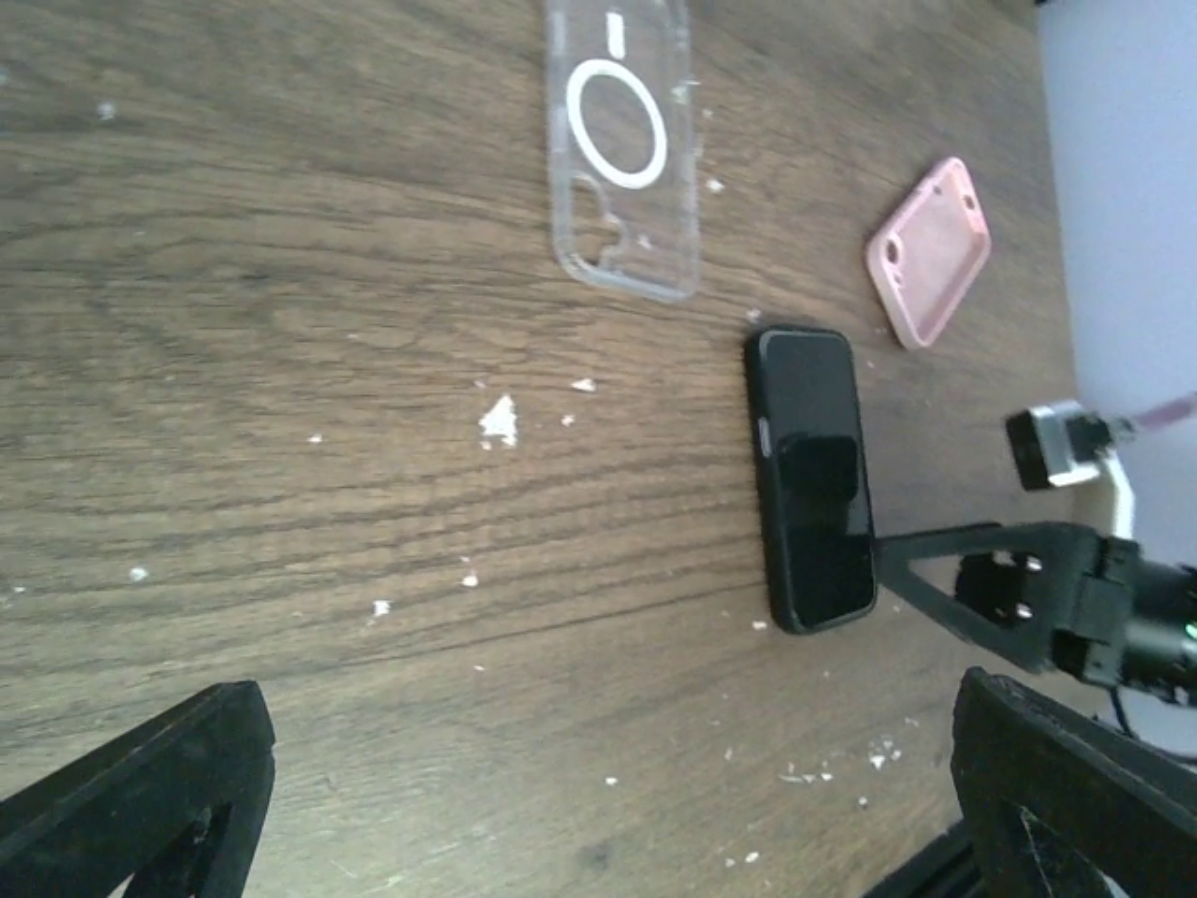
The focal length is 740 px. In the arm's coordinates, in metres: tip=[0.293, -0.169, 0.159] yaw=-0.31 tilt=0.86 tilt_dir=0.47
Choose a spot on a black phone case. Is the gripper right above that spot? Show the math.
Black phone case: pixel (782, 599)
Going straight down, the gripper lands at: (274, 627)
Offset right in the image ≈ 0.228 m
Offset up in the image ≈ -0.003 m
Image right, in the arm's axes = (cos(yaw), sin(yaw)) = (cos(-0.31), sin(-0.31)) = (0.952, -0.305)
Image up, in the arm's axes = (-sin(yaw), cos(yaw)) = (0.305, 0.952)
Move = offset right · image right + offset up · image up = 0.228 · (0.952, -0.305) + (-0.003) · (0.305, 0.952) = (0.216, -0.072) m
Goal = tip + move = (0.293, -0.169) + (0.216, -0.072) = (0.509, -0.241) m
Length of the move = √(0.216² + (-0.072)²) = 0.228 m
Lined up (within 0.02 m)? 0.228 ≥ 0.02, so no
